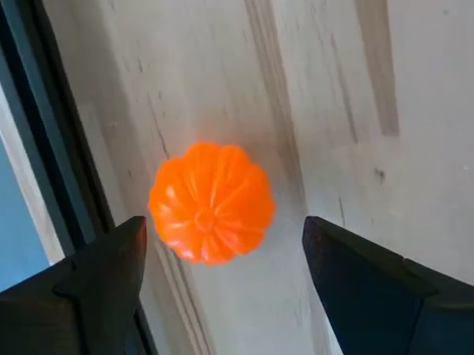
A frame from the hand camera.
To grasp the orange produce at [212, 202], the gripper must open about 4.9 centimeters.
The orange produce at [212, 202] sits 12.1 centimeters from the camera.
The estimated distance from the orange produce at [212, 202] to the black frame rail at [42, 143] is 8.0 centimeters.
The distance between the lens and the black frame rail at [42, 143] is 14.3 centimeters.
